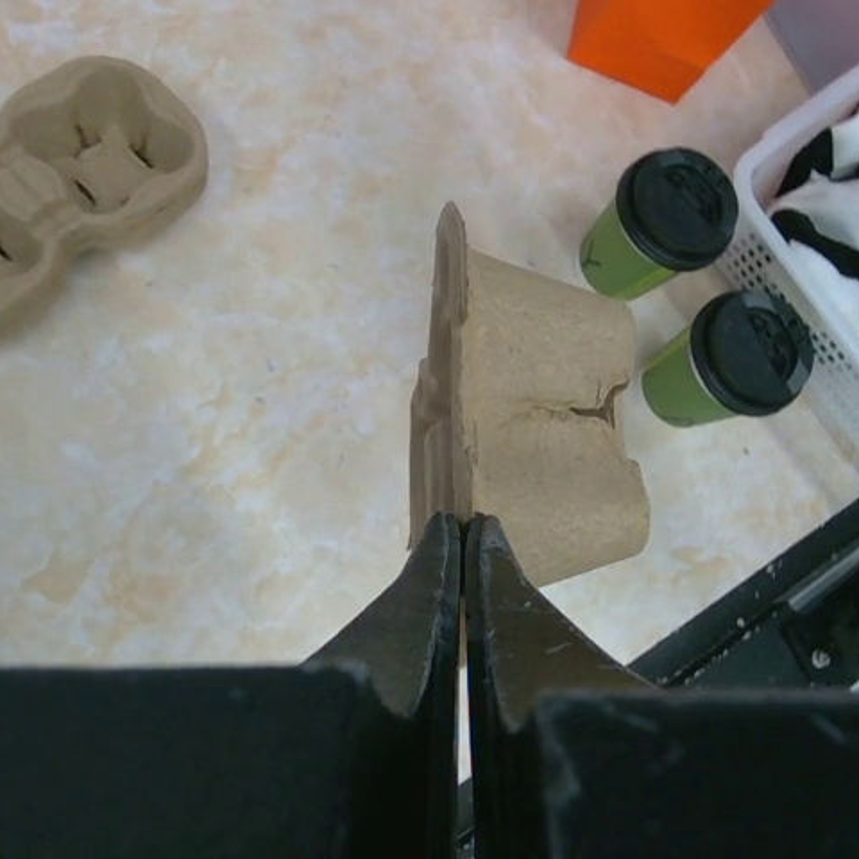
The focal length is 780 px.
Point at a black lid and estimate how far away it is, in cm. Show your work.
Pixel: (677, 197)
Opposite edges: (634, 163), (722, 252)
Size in pixels = √((722 − 634)² + (252 − 163)²) = 125 px
Physical size ≈ 8.6 cm
Depth = focal length × physical size ÷ size in pixels = 780 × 8.6 ÷ 125 = 53.7 cm
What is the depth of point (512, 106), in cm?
65.4
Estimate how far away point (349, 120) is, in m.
0.604
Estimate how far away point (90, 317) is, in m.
0.512
